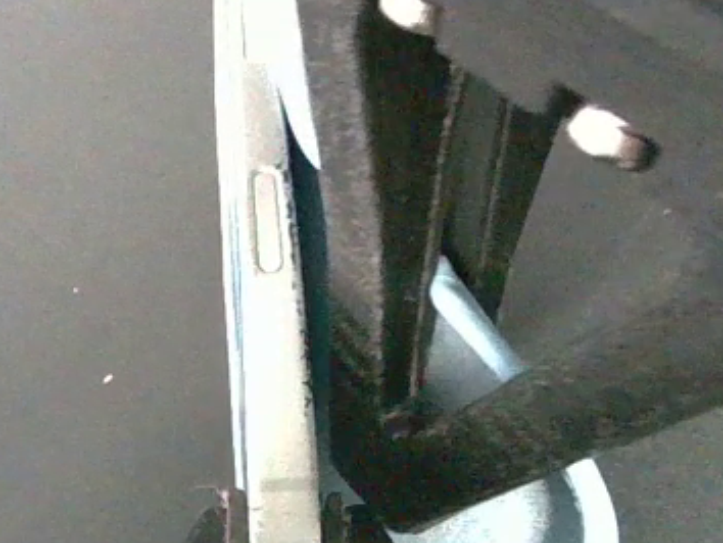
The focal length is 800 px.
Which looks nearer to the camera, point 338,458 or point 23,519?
point 338,458

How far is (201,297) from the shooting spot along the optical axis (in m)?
0.212

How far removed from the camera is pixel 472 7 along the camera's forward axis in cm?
6.3

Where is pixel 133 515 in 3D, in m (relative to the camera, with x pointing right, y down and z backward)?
(-0.055, 0.059, -0.188)

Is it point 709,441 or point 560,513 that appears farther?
point 709,441

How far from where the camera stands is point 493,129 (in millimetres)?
99

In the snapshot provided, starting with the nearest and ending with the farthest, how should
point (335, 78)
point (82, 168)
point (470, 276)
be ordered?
point (335, 78) < point (470, 276) < point (82, 168)

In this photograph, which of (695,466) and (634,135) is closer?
(634,135)

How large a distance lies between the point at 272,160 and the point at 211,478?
10.5cm

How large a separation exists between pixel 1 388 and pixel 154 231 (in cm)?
6.2

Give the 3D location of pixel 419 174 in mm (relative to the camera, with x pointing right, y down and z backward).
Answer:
(6, -11, -89)

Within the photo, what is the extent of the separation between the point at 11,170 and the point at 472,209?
0.657ft

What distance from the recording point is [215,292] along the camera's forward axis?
211mm

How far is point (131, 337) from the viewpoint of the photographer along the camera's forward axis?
212 millimetres

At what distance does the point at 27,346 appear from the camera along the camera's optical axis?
22.0 cm

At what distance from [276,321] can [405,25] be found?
38 mm

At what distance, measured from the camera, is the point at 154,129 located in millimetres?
245

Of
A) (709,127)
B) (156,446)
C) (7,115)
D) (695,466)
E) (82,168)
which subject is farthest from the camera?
(7,115)

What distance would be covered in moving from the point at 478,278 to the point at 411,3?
0.045 meters

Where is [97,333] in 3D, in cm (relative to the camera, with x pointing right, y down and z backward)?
(-7.3, 1.7, -21.6)

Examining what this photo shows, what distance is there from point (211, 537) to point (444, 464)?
0.089 ft

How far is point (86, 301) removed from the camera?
22.2cm

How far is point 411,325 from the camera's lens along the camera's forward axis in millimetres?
97
